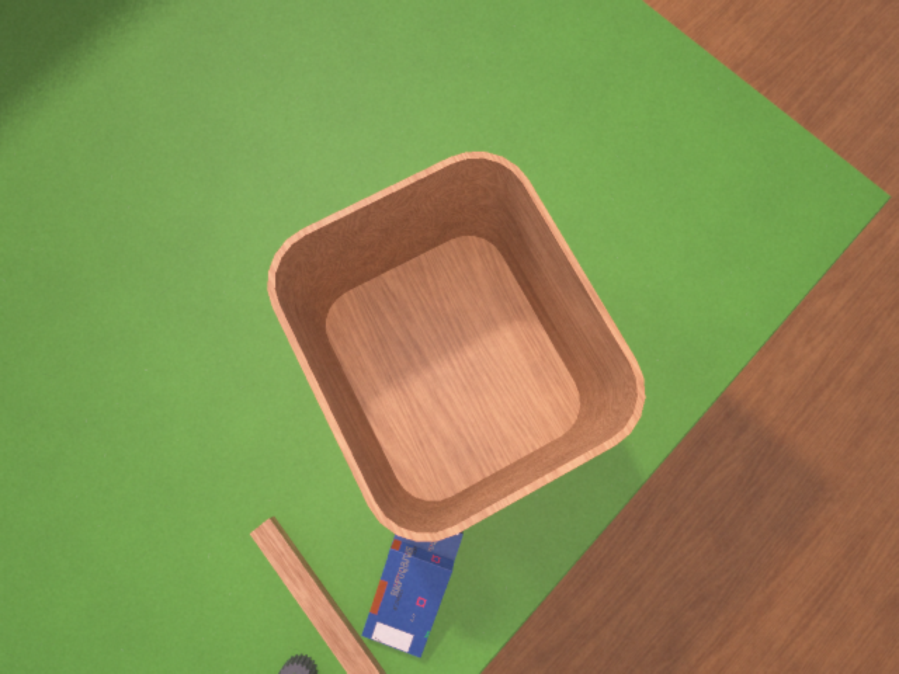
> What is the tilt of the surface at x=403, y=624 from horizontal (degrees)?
22
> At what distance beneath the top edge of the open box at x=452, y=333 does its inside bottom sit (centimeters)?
14.0
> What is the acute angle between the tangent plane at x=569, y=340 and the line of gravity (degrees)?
0
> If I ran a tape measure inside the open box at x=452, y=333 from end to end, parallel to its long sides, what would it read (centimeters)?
20.4
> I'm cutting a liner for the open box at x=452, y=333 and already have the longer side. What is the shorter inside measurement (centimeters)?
17.6
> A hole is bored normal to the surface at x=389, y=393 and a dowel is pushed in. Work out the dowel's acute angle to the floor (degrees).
90
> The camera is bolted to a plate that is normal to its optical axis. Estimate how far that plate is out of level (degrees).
10
